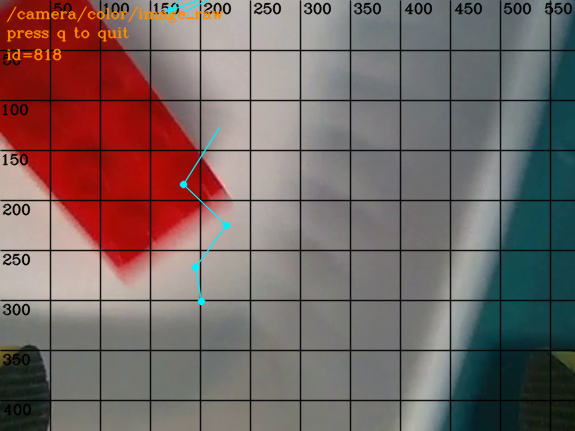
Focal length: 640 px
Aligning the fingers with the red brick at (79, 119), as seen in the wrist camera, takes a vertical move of 1.7 cm up.
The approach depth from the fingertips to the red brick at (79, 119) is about 5.5 cm.
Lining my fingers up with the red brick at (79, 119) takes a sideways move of 4.4 cm left.
